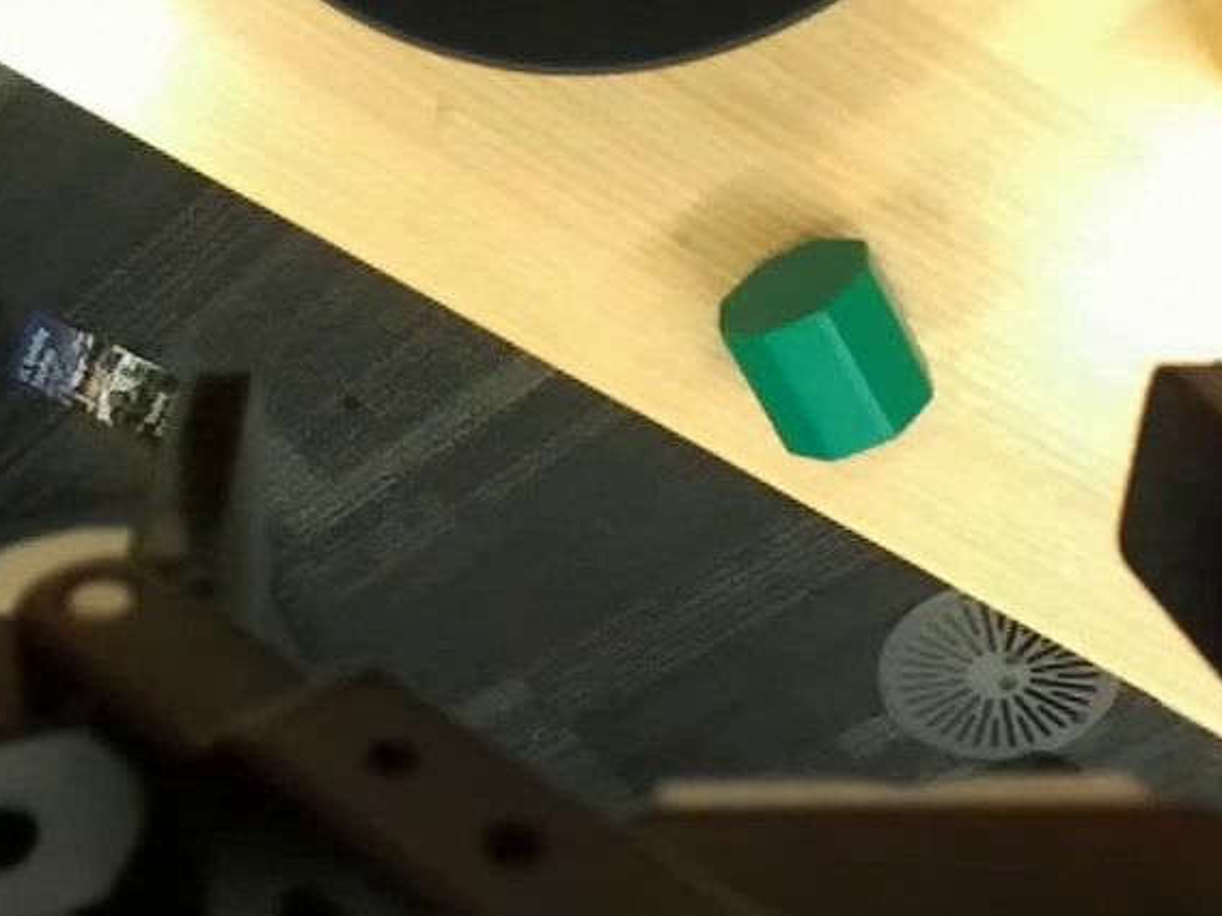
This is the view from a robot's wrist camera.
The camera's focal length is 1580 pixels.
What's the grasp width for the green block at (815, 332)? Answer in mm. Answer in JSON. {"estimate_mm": 36}
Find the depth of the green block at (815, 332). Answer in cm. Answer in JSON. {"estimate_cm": 34.8}
